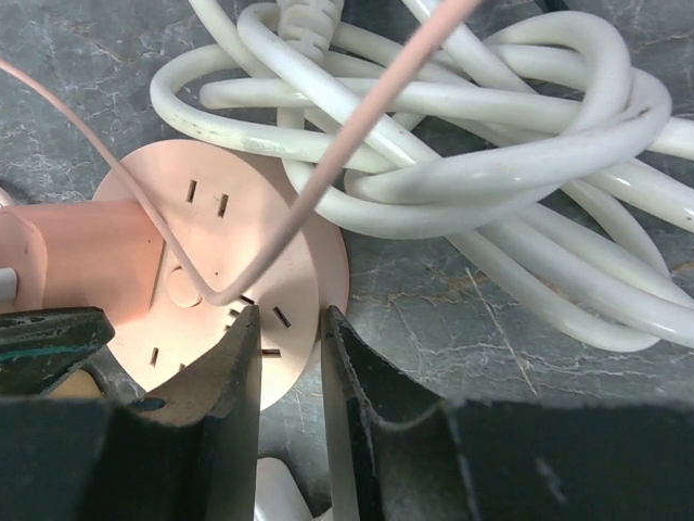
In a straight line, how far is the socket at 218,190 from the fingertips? 0.05 meters
